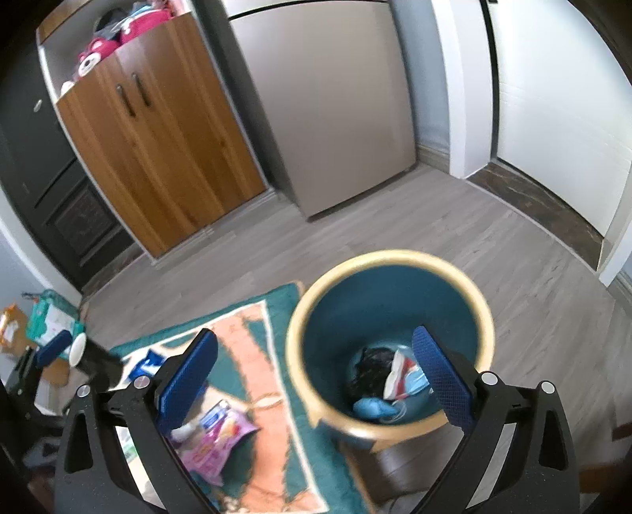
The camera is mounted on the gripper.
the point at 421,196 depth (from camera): 840 mm
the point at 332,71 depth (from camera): 578 mm
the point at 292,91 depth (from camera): 576 mm
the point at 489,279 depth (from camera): 543 mm
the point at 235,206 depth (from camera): 971 mm
